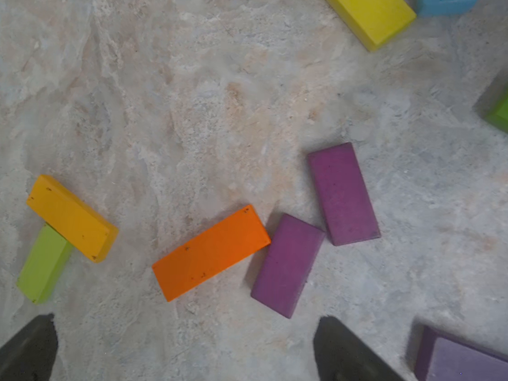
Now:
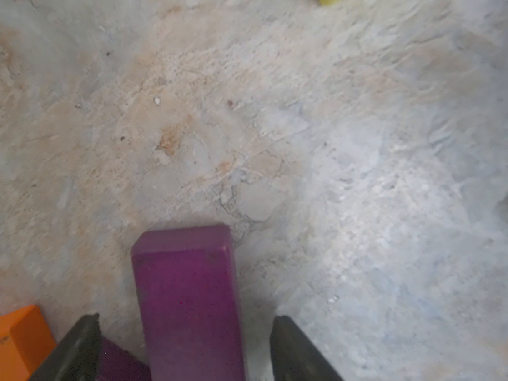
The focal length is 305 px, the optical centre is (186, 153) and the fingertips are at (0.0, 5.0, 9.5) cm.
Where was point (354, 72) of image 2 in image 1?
[390, 73]
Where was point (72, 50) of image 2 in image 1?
[265, 86]
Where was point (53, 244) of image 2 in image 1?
[259, 172]
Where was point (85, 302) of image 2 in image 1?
[277, 199]
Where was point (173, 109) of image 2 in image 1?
[313, 101]
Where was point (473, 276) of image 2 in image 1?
[470, 146]
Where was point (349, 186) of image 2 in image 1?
[400, 118]
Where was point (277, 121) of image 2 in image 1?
[361, 97]
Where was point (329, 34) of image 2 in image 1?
[376, 62]
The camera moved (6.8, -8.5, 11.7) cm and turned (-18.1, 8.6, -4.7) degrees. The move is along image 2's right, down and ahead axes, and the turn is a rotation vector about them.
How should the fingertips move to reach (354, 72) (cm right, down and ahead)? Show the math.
In image 1: (390, 73)
Lens distortion: small
Corrected for the turn = (390, 73) rotated by (18.1, -8.6, 4.7) degrees = (360, -13)
Parallax in y = -13 - 72 = -85 px
Pixels from centre = -13 - 153 = -166 px
Depth = (focal length × move down - pixels from centre × move ahead) / parallax = (305 × (-8.5) - (-166) × 11.7) / (-85) = (-2592.5 - (-1942.2)) / (-85) = -650.3 / (-85) = 7.7 cm
Right of the camera = (x - centre x) × depth / focal length = (354 - 186) × 7.7 / 305 = 4.2 cm
Down from the camera = (y - centre y) × depth / focal length = (72 - 153) × 7.7 / 305 = -2.0 cm
From the fingertips = (right, down, depth) - fingertips = (4.2, -2.0, 7.7) - (0.0, 5.0, 9.5) = (4.2, -7.0, -1.8) cm
Would the fingertips close on that exact spot? no
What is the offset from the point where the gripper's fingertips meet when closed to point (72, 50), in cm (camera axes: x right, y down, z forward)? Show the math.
In image 1: (265, 86)
Lens distortion: small
Corrected for the turn = (265, 86) rotated by (18.1, -8.6, 4.7) degrees = (234, -17)
Parallax in x = 234 - 72 = 162 px
Pixels from centre = 234 - 186 = 48 px
Depth = (focal length × move right - pixels from centre × move ahead) / parallax = (305 × 6.8 - 48 × 11.7) / 162 = (2074 - 561.6) / 162 = 1512.4 / 162 = 9.3 cm
Right of the camera = (x - centre x) × depth / focal length = (72 - 186) × 9.3 / 305 = -3.5 cm
Down from the camera = (y - centre y) × depth / focal length = (50 - 153) × 9.3 / 305 = -3.1 cm
From the fingertips = (right, down, depth) - fingertips = (-3.5, -3.1, 9.3) - (0.0, 5.0, 9.5) = (-3.5, -8.1, -0.2) cm
Would the fingertips close on that exact spot? no
